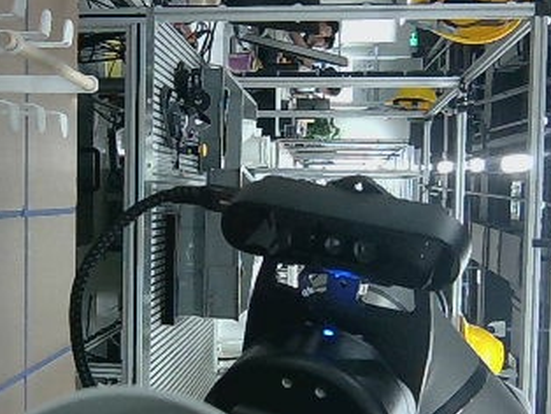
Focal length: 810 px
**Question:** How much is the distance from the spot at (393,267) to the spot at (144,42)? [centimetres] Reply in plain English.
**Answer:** I'd say 181.0 centimetres.

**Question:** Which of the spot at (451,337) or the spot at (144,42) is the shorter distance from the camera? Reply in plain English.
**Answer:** The spot at (451,337) sits closer.

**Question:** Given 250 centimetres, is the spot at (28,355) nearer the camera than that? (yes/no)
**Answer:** yes

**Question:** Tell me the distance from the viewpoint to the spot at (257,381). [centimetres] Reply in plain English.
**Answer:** Looks like 27.7 centimetres.

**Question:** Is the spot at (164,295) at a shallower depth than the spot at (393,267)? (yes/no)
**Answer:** no

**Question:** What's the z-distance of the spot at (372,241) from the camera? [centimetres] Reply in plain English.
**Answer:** That's 28.4 centimetres.

